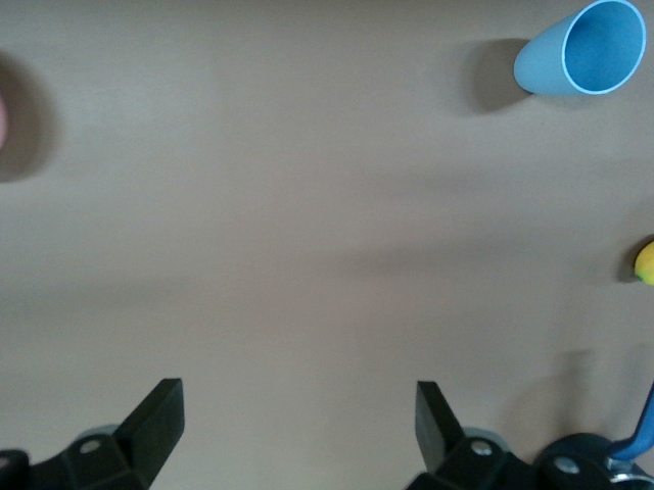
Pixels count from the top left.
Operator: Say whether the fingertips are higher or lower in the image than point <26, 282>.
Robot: lower
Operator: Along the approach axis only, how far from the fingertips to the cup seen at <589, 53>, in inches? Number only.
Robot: 10.4
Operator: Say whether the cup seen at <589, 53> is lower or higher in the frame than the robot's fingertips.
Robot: higher
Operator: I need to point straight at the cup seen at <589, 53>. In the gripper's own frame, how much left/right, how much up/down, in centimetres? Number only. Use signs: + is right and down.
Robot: (28.0, -22.9)
